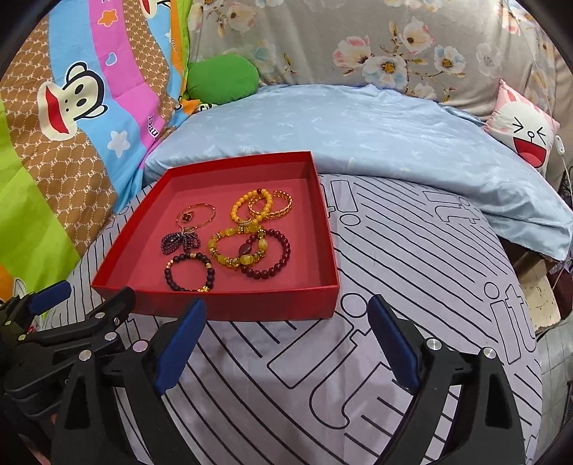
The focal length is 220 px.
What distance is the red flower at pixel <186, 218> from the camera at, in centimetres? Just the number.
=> 29.6
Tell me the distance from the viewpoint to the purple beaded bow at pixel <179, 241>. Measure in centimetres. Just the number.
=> 25.9
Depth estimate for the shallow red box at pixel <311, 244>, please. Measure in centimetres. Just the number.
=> 24.4
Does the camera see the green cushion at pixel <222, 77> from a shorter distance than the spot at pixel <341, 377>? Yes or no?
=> No.
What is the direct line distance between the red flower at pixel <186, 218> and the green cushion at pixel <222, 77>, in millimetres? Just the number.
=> 824
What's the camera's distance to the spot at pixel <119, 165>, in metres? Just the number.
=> 0.346
